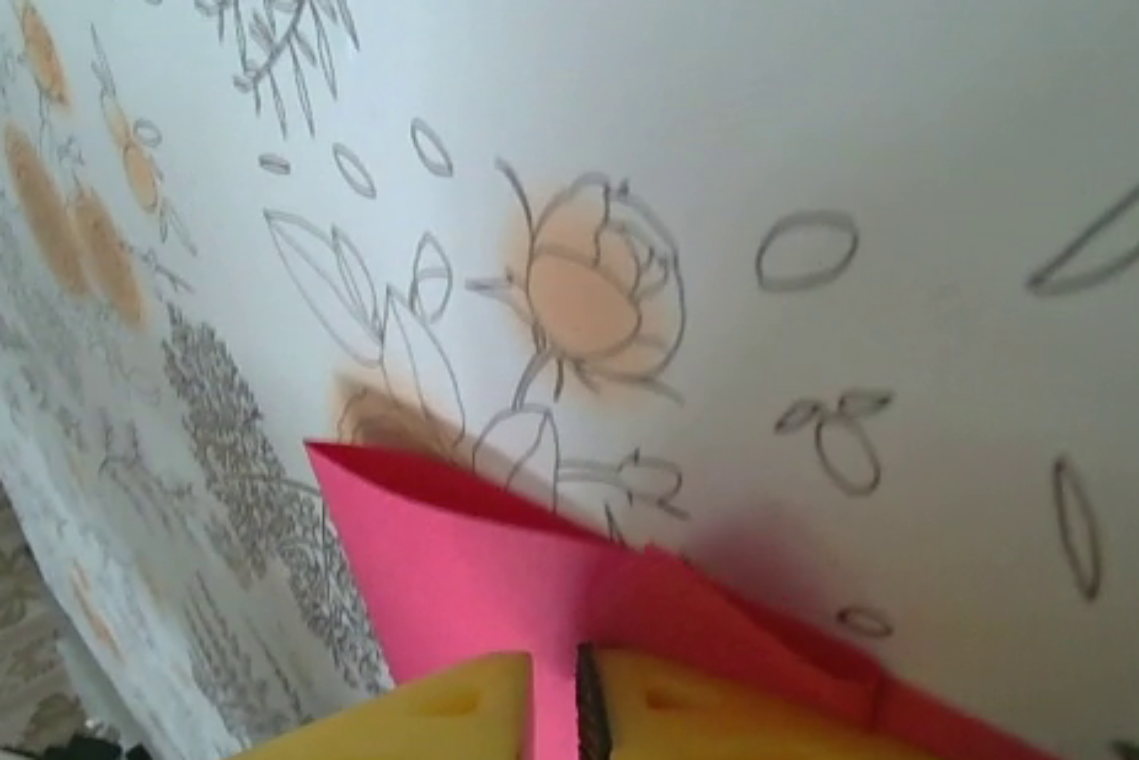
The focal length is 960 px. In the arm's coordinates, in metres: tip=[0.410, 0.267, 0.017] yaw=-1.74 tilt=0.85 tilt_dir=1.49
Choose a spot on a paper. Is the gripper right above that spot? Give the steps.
Paper: pixel (476, 559)
Going straight down, the gripper lands at: (579, 679)
Gap right in the picture ≈ -0.014 m
Gap up in the picture ≈ 0.006 m
Picture right, in the arm's axes = (cos(yaw), sin(yaw)) = (cos(-1.74), sin(-1.74)) = (-0.168, -0.986)
Picture up, in the arm's axes = (-sin(yaw), cos(yaw)) = (0.986, -0.168)
Move = gap right * picture right + gap up * picture up = -0.014 * (-0.168, -0.986) + 0.006 * (0.986, -0.168) = (0.008, 0.013) m
Target = tip + move = (0.410, 0.267) + (0.008, 0.013) = (0.418, 0.280) m
Distance to move = sqrt(0.008^2 + 0.013^2) = 0.015 m
Lined up (within 0.02 m)? 0.015 < 0.02, so yes
